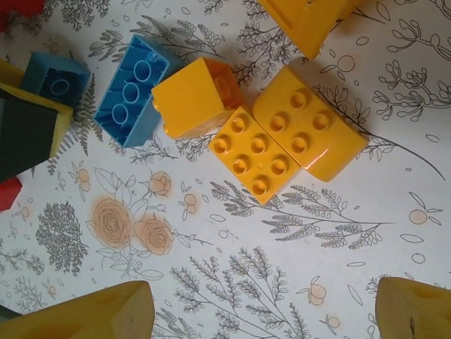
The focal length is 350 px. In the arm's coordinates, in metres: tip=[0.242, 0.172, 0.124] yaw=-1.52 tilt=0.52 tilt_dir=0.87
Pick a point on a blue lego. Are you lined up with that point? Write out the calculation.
Blue lego: at (56, 78)
Where the gripper would land: (338, 207)
Error right in the picture ≈ -0.190 m
Error up in the picture ≈ 0.084 m
Picture right, in the arm's axes = (cos(yaw), sin(yaw)) = (cos(-1.52), sin(-1.52)) = (0.051, -0.999)
Picture up, in the arm's axes = (-sin(yaw), cos(yaw)) = (0.999, 0.051)
Move = error right * picture right + error up * picture up = -0.190 * (0.051, -0.999) + 0.084 * (0.999, 0.051) = (0.074, 0.194) m
Target = tip + move = (0.242, 0.172) + (0.074, 0.194) = (0.316, 0.366) m
Distance to move = sqrt(0.074^2 + 0.194^2) = 0.208 m
Lined up (within 0.02 m)? 0.208 >= 0.02, so no
